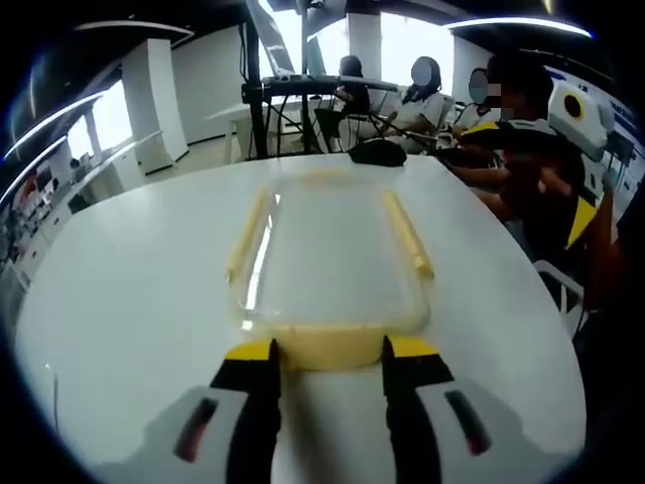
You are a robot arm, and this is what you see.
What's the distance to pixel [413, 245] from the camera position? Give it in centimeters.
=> 17
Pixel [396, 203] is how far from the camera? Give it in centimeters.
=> 23
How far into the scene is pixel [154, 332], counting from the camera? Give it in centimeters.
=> 12
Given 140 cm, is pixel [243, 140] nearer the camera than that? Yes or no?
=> No
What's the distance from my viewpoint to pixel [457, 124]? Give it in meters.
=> 1.01
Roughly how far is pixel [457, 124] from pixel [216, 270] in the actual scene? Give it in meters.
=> 1.47
